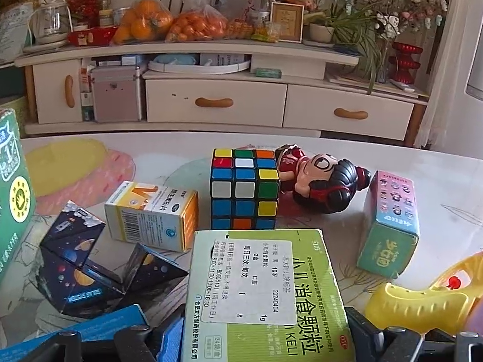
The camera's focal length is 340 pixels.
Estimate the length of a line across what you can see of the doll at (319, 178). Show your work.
Physical size ≈ 4.9 cm
Edges: (311, 210), (326, 154)
Size in the image = √((326 - 311)² + (210 - 154)²) = 58 px
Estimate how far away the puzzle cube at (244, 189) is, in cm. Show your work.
Physical size ≈ 4.8 cm
Edges: (210, 189), (278, 189)
Size in the image = 278 - 210 = 68 px
Depth = focal length × physical size / size in the image = 340 × 4.8 / 68 = 24.0 cm
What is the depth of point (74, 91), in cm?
106.7
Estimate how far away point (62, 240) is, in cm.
14.9
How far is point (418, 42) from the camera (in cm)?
124.4
